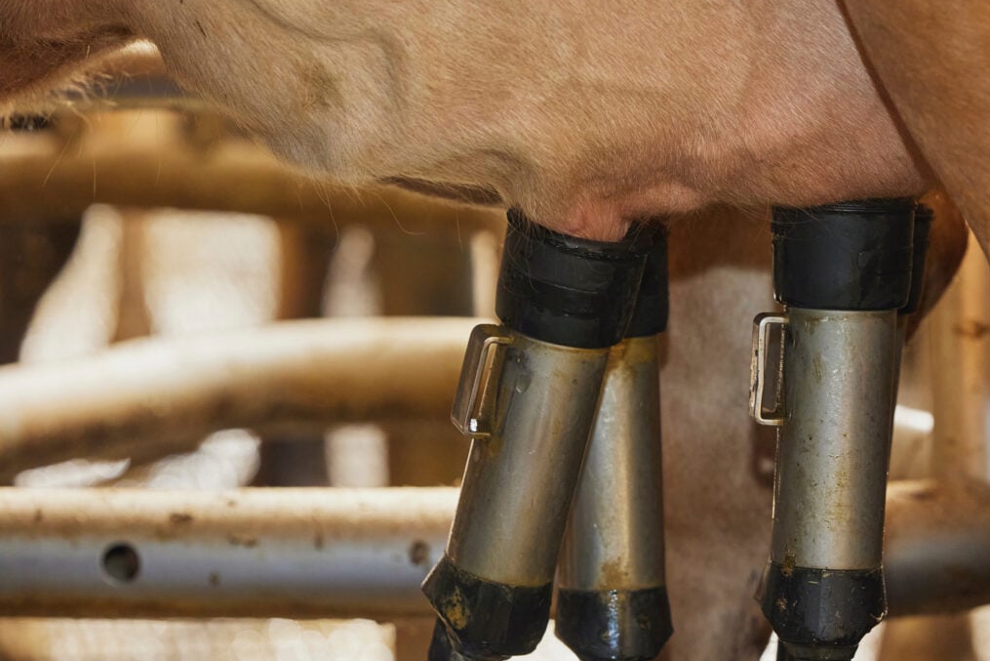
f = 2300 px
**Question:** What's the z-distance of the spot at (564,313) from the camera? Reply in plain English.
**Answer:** The camera is separated from the spot at (564,313) by 37.3 inches.

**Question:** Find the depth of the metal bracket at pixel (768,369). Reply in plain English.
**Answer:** The photo places the metal bracket at pixel (768,369) at a depth of 38.9 inches.

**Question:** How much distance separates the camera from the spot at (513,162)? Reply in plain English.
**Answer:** The camera's distance to the spot at (513,162) comes out to 35.8 inches.

